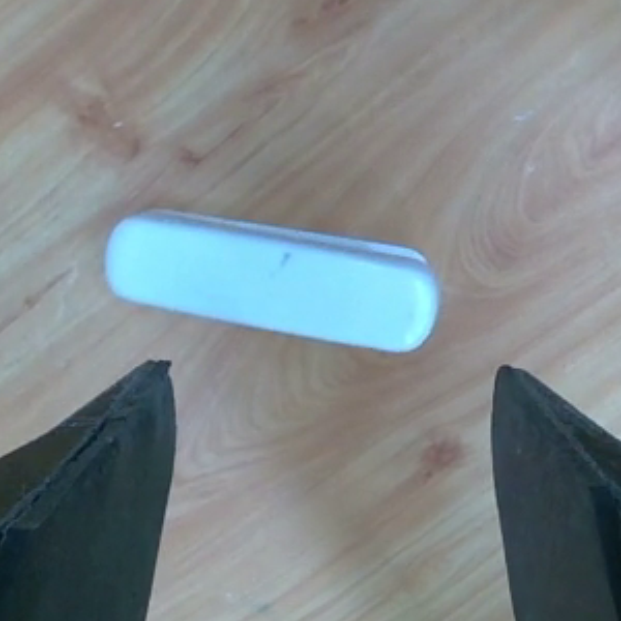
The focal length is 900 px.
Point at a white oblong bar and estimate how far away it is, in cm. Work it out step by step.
Position in the image: (282, 280)
Opposite edges: (109, 251), (437, 306)
Size in pixels = √((437 - 109)² + (306 - 251)²) = 333 px
Physical size ≈ 10.3 cm
Distance from the camera = focal length · physical size / size in pixels = 900 · 10.3 / 333 = 27.8 cm
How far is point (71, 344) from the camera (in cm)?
32.1
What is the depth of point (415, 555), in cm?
33.6
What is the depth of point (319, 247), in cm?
27.4
